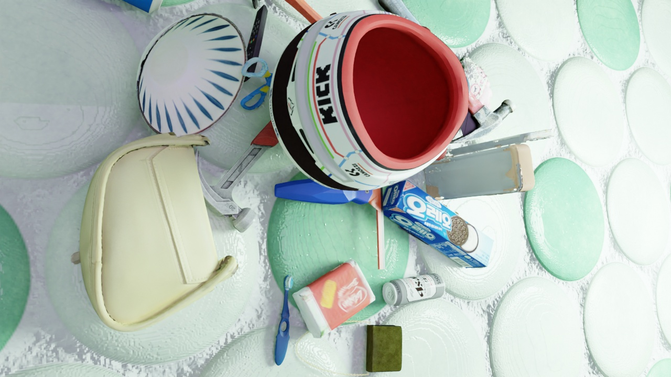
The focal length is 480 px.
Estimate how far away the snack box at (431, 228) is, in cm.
85.2
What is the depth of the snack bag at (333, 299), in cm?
74.7
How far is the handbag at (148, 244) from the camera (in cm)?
61.2
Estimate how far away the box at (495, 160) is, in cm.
81.6
